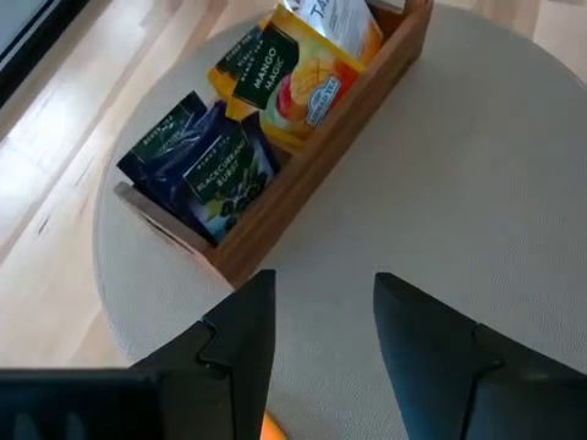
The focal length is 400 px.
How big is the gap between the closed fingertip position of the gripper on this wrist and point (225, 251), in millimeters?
118

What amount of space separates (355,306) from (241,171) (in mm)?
107

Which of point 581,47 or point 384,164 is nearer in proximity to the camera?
point 384,164

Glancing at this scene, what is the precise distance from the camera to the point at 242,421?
6.7cm

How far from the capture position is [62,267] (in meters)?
0.276

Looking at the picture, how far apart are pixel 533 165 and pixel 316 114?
0.157 metres

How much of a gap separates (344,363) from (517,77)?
25.3 cm

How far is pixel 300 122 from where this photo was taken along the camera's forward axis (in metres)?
0.244

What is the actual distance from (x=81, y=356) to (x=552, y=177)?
0.331m

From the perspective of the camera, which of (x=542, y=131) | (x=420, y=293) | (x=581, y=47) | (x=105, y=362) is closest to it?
(x=420, y=293)

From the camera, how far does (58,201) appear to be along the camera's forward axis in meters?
0.300

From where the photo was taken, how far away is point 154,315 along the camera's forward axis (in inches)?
10.03

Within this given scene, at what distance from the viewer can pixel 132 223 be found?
285mm

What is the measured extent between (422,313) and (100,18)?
1.411ft

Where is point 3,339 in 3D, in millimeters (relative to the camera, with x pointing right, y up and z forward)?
(-191, -79, 258)

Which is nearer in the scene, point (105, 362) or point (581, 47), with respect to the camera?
point (105, 362)

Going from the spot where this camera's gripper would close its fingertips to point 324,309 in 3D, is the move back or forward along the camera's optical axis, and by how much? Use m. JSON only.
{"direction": "forward", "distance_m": 0.136}

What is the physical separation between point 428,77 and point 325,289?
0.621ft

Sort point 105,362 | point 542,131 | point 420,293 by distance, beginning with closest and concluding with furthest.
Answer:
point 420,293, point 105,362, point 542,131

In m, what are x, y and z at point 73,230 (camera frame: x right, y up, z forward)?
(-0.160, -0.008, 0.288)

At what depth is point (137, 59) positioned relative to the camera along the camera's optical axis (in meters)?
0.356

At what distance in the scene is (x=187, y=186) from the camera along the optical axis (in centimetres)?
21.1

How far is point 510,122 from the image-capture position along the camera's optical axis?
0.288m

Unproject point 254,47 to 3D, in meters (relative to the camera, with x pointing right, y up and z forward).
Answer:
(-0.022, 0.100, 0.229)

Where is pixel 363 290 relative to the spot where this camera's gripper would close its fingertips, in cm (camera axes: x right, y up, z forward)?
(3.3, -2.4, 13.9)

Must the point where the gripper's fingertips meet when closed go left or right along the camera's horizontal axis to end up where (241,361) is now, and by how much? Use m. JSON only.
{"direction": "left", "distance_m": 0.019}
